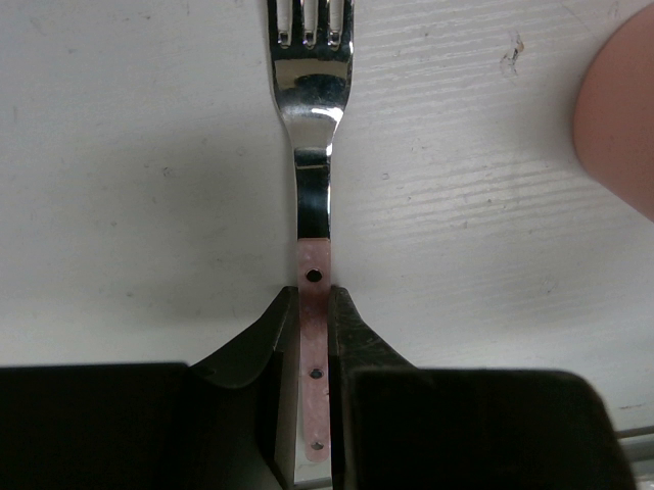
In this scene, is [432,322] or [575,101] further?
[432,322]

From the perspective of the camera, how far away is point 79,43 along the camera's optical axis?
11.0cm

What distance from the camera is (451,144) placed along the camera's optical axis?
0.424 ft

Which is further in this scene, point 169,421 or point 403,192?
point 403,192

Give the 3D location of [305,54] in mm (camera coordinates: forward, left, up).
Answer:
(111, 7, 55)

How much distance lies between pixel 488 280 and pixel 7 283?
17.9 cm

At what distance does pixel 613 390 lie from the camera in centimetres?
18.6

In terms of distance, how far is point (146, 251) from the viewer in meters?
0.141

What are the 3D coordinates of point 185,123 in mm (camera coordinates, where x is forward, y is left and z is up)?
(122, 44, 39)

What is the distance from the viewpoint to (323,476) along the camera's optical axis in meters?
0.202

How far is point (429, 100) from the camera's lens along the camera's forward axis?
122 mm

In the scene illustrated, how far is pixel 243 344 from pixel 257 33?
0.085 metres

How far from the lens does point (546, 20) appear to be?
114 mm

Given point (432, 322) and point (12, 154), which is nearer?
point (12, 154)

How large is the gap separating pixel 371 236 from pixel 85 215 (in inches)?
3.85

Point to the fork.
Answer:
(313, 153)

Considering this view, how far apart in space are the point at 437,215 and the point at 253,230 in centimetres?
6.5

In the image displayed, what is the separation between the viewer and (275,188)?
0.435 feet
